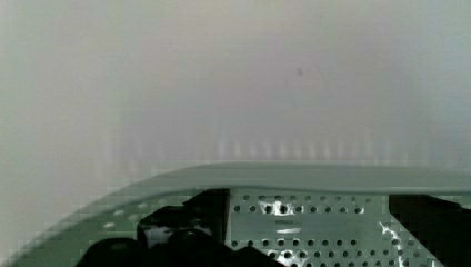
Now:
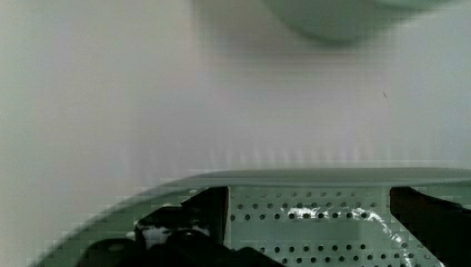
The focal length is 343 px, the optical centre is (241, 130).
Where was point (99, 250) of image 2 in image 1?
on the gripper
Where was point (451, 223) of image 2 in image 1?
on the gripper
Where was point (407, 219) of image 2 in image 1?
on the gripper
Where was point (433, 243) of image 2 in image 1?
on the gripper
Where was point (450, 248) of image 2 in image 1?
on the gripper
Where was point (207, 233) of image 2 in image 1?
on the gripper
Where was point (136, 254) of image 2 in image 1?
on the gripper
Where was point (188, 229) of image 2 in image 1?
on the gripper
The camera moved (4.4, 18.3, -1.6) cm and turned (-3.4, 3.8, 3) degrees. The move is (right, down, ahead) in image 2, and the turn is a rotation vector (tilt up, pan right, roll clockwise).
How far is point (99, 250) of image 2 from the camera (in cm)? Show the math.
Same point in image 1: it moves with the camera, so can't triangulate
Depth ≈ 9.6 cm
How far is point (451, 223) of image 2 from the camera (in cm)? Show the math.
Same point in image 1: it moves with the camera, so can't triangulate
Depth ≈ 12.6 cm
